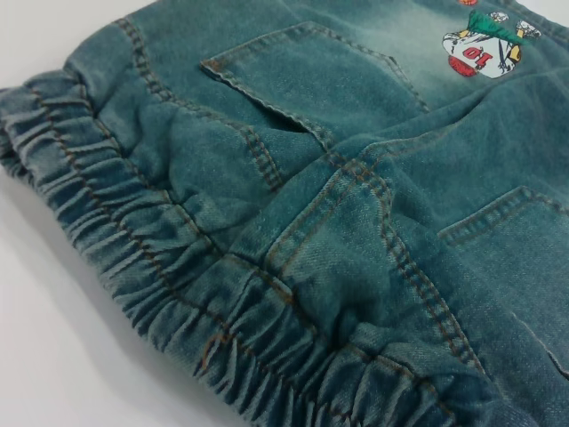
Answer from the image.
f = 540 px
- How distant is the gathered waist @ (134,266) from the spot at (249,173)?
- 6.9 cm.
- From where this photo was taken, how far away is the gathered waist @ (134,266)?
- 20.2 cm.
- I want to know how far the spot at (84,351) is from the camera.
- 18.9 cm.
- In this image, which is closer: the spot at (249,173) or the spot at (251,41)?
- The spot at (249,173).
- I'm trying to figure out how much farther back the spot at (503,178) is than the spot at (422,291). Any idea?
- 8.1 cm.
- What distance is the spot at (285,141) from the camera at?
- 26.3 cm.
